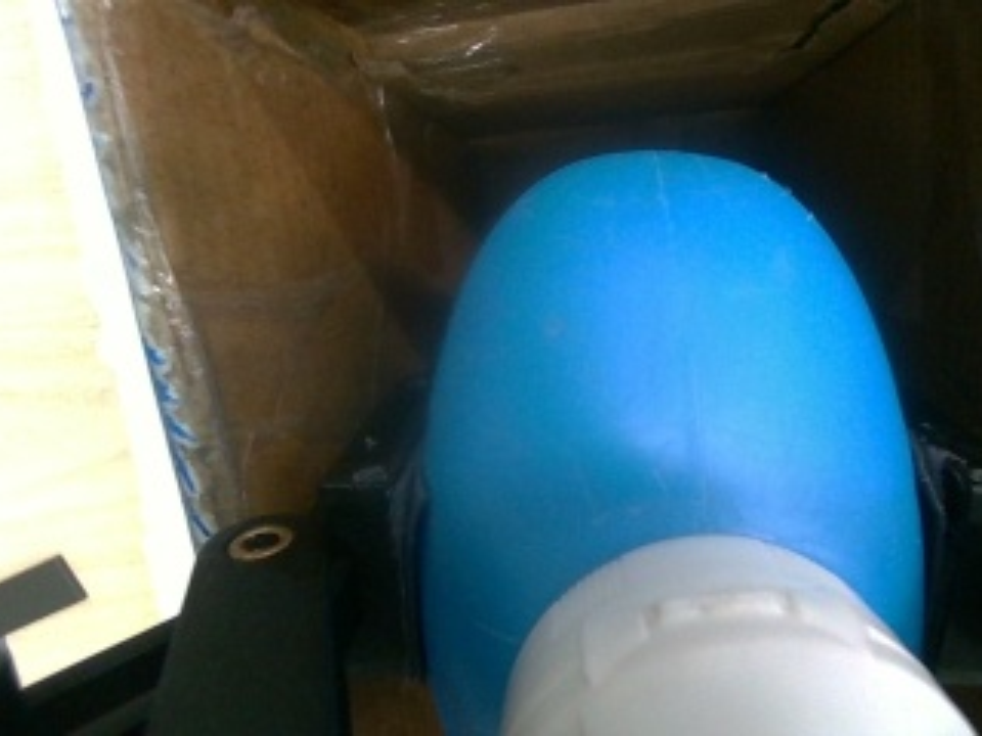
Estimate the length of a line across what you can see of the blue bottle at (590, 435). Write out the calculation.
True size: about 5.7 cm
Opposite edges: (424, 468), (887, 377)
Size in the image = sqrt((887 - 424)^2 + (468 - 377)^2) = 472 px
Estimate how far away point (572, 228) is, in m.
0.080
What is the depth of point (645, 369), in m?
0.072
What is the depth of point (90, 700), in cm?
6.5
